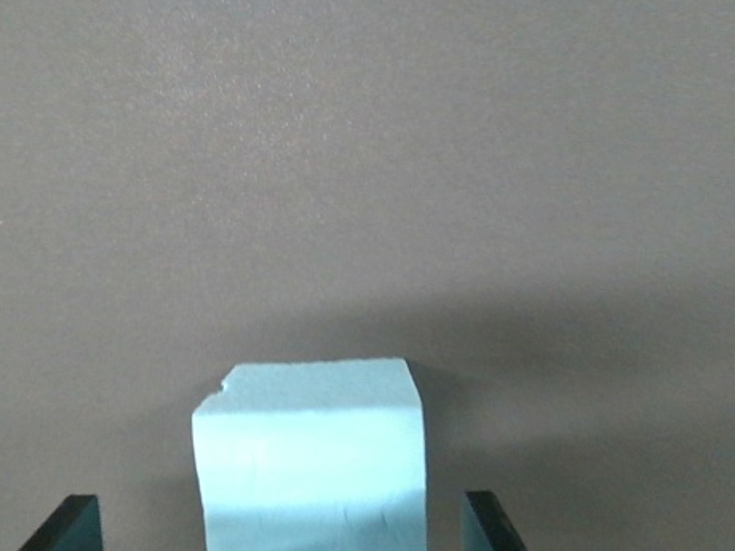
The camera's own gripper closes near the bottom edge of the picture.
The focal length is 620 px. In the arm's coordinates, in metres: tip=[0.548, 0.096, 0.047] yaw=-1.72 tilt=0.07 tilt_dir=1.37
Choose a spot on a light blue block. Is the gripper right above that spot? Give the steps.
Light blue block: pixel (309, 451)
Where the gripper would land: (284, 533)
Error right in the picture: about 0.009 m
Error up in the picture: about 0.029 m
Picture right, in the arm's axes = (cos(yaw), sin(yaw)) = (cos(-1.72), sin(-1.72)) = (-0.149, -0.989)
Picture up, in the arm's axes = (-sin(yaw), cos(yaw)) = (0.989, -0.149)
Move = error right * picture right + error up * picture up = 0.009 * (-0.149, -0.989) + 0.029 * (0.989, -0.149) = (0.027, -0.013) m
Goal = tip + move = (0.548, 0.096) + (0.027, -0.013) = (0.575, 0.083) m
Length of the move = sqrt(0.027^2 + (-0.013)^2) = 0.030 m
Lined up (within 0.02 m)? 0.030 >= 0.02, so no
